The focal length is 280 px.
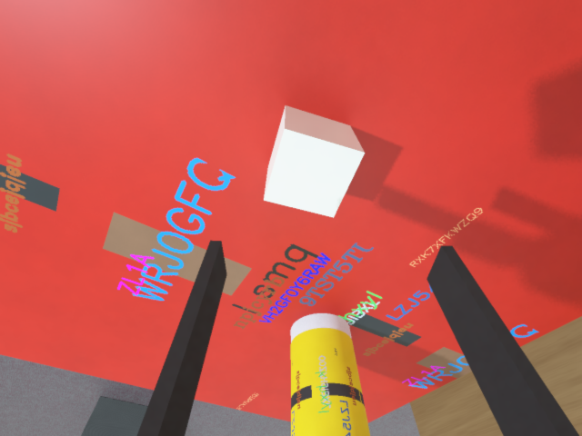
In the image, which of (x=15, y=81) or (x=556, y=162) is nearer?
(x=15, y=81)

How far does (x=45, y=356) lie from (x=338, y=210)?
0.35m

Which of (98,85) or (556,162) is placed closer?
(98,85)

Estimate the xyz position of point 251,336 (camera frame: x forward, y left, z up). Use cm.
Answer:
(28.7, 4.0, -12.0)

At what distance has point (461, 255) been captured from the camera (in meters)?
0.22

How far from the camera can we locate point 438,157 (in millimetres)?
174

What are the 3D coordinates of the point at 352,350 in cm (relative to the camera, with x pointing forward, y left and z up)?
(25.1, -5.4, -11.7)

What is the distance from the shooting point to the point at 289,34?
136 millimetres

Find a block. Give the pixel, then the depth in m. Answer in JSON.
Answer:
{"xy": [312, 163], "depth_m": 0.134}

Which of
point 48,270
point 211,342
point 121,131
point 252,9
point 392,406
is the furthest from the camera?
point 392,406

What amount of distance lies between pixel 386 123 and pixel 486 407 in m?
0.55

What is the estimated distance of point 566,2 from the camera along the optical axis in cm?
12.9

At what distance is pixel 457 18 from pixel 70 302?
34.4 cm

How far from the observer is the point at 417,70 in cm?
14.6

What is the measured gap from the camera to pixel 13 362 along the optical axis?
1.62 m

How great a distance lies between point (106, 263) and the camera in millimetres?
226

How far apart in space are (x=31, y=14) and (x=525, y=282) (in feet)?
1.21

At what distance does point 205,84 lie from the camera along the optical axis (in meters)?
0.15
